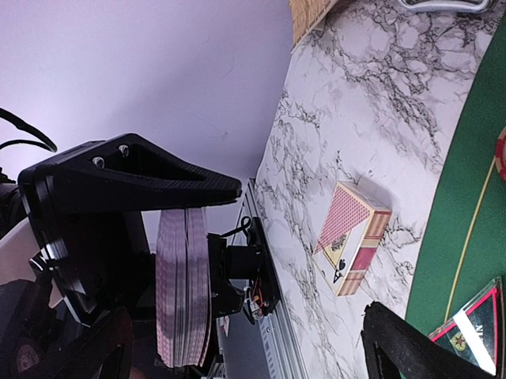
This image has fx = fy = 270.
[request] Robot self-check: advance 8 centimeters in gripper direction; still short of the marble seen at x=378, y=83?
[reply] yes
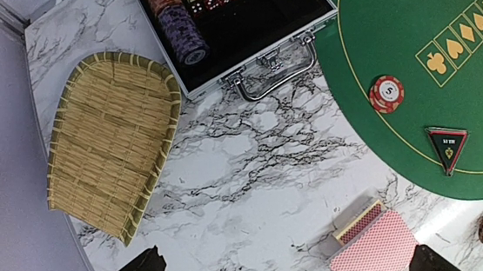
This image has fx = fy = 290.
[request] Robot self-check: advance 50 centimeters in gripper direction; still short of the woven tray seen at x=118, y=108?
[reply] no
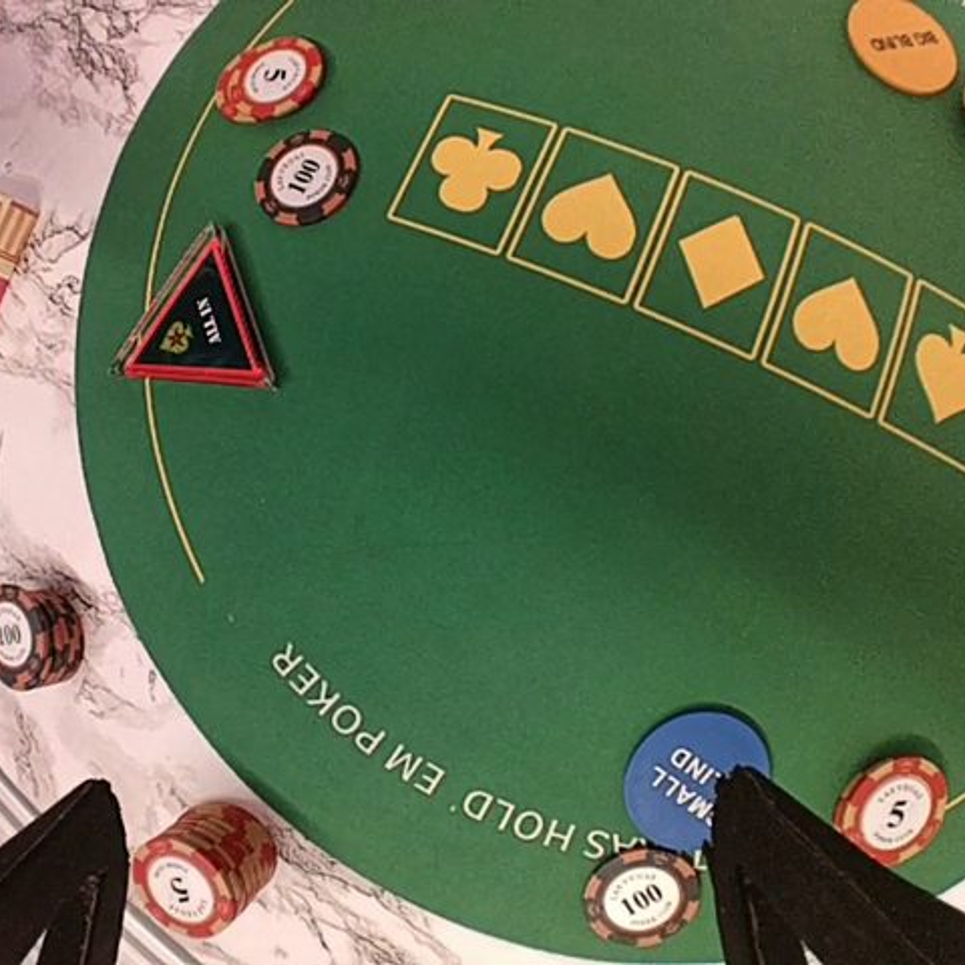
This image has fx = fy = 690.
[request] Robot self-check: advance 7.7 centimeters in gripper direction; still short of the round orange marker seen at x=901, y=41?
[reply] yes
